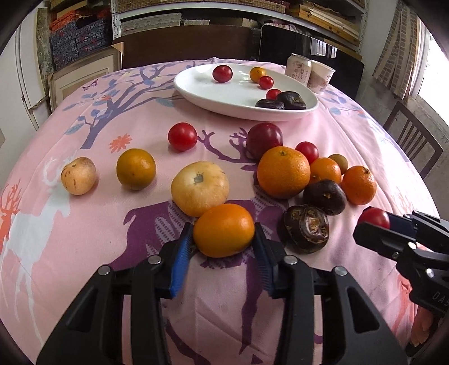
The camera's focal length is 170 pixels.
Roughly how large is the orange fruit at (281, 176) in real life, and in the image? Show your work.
Physical size: about 4.3 cm
Endpoints: (274, 197), (292, 148)
Size in pixels = sqrt((292 - 274)^2 + (197 - 148)^2) = 52 px
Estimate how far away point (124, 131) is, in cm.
19.8
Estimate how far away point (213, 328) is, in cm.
8.4
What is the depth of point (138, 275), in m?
0.064
